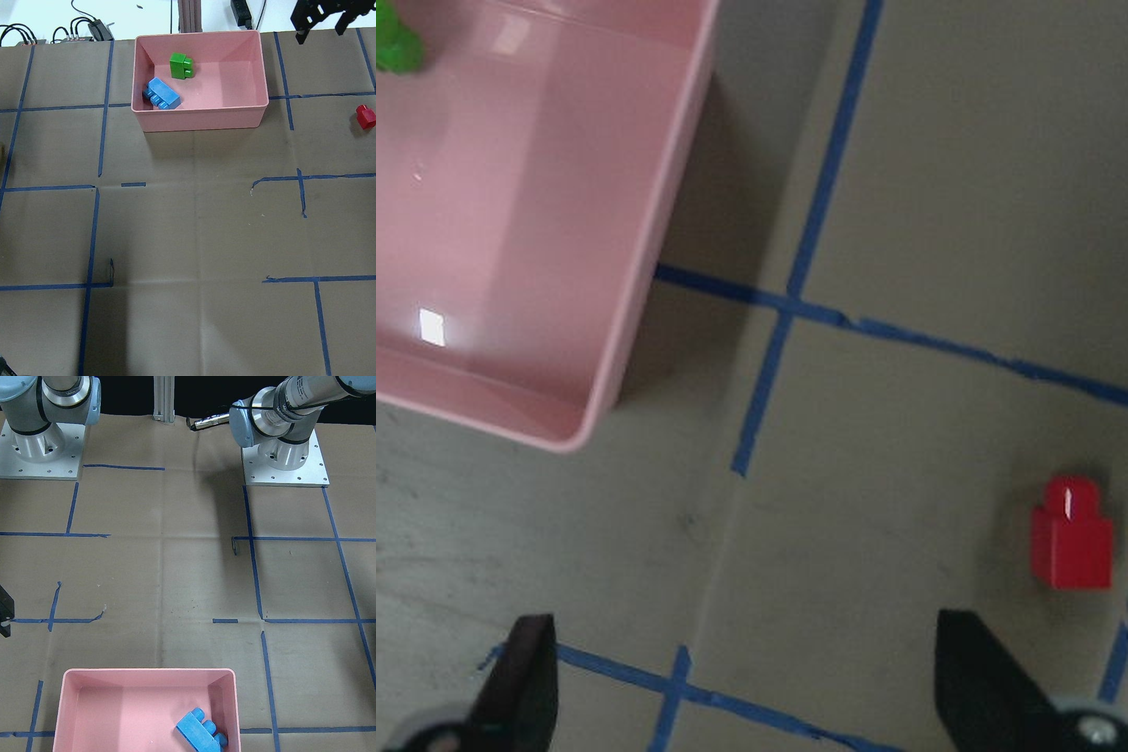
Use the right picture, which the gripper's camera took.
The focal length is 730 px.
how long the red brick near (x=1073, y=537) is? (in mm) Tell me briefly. The estimated length of the red brick near (x=1073, y=537) is 60 millimetres.
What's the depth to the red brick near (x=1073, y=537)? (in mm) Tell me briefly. The range from the camera to the red brick near (x=1073, y=537) is 384 millimetres.
